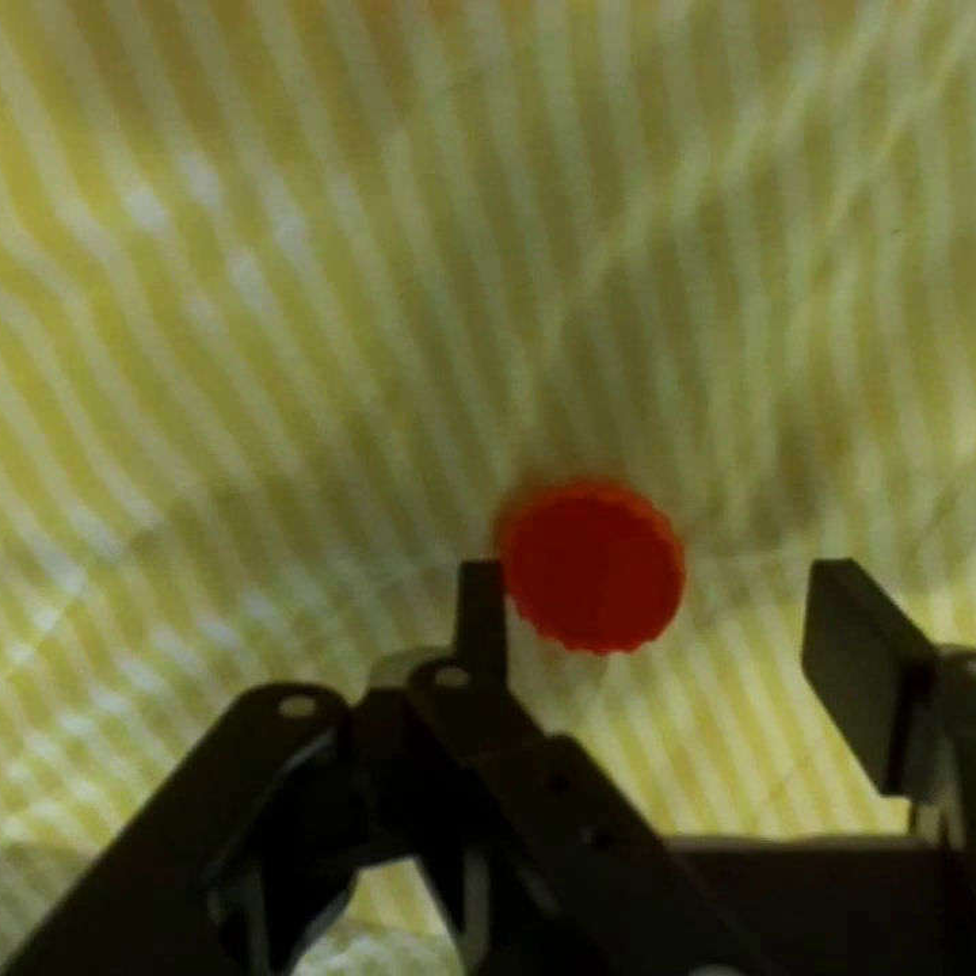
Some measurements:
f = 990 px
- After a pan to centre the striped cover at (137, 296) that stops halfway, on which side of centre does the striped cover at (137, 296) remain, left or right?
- left
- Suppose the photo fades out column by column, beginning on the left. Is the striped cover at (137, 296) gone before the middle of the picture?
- yes
